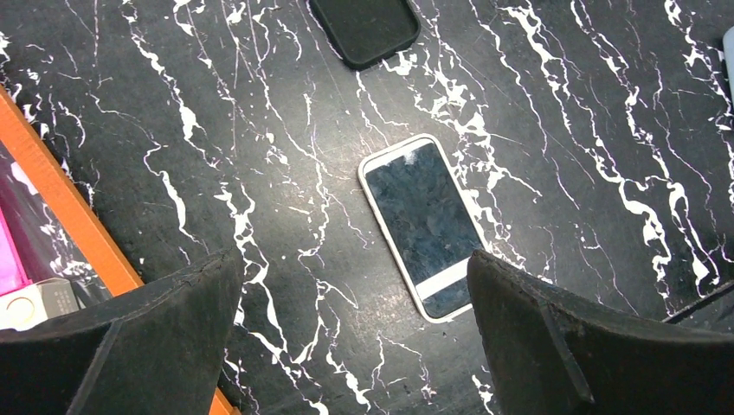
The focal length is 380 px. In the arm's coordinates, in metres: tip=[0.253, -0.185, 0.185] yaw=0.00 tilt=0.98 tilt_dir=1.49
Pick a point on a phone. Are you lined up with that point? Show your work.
Phone: at (432, 231)
Going straight down, the gripper lands at: (331, 252)
Error right in the image: about 0.084 m
Error up in the image: about 0.018 m
Image right, in the arm's axes = (cos(yaw), sin(yaw)) = (cos(0.00), sin(0.00)) = (1.000, 0.000)
Image up, in the arm's axes = (-sin(yaw), cos(yaw)) = (0.000, 1.000)
Move = error right * image right + error up * image up = 0.084 * (1.000, 0.000) + 0.018 * (0.000, 1.000) = (0.084, 0.018) m
New position = tip + move = (0.253, -0.185) + (0.084, 0.018) = (0.337, -0.167) m
Distance to move = sqrt(0.084^2 + 0.018^2) = 0.086 m
Lined up (within 0.02 m)? 0.086 >= 0.02, so no
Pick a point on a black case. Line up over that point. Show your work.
Black case: at (370, 26)
Going straight down, the gripper lands at: (331, 252)
Error right in the image: about 0.032 m
Error up in the image: about 0.199 m
Image right, in the arm's axes = (cos(yaw), sin(yaw)) = (cos(0.00), sin(0.00)) = (1.000, 0.000)
Image up, in the arm's axes = (-sin(yaw), cos(yaw)) = (0.000, 1.000)
Move = error right * image right + error up * image up = 0.032 * (1.000, 0.000) + 0.199 * (0.000, 1.000) = (0.032, 0.199) m
New position = tip + move = (0.253, -0.185) + (0.032, 0.199) = (0.285, 0.014) m
Distance to move = sqrt(0.032^2 + 0.199^2) = 0.202 m
Lined up before the move (within 0.02 m)? 0.202 >= 0.02, so no
